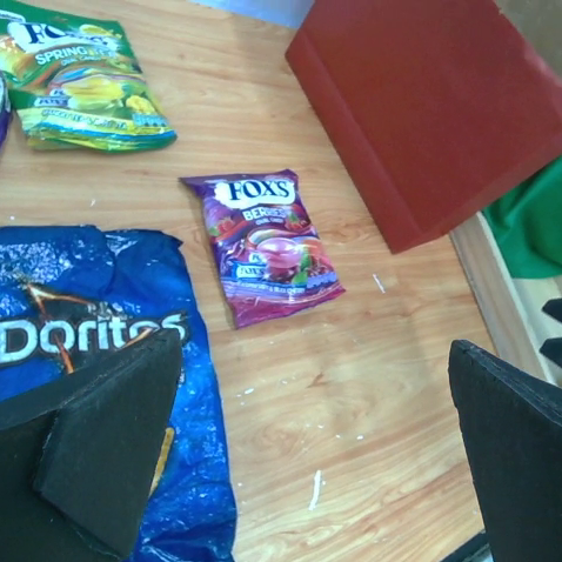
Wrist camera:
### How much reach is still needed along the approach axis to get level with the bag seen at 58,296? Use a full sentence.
To be level with the bag seen at 58,296, the gripper must still advance 13.1 cm.

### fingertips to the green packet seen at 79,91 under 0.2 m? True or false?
false

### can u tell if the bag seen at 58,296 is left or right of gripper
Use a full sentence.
With respect to the fingers, the bag seen at 58,296 is located on the left.

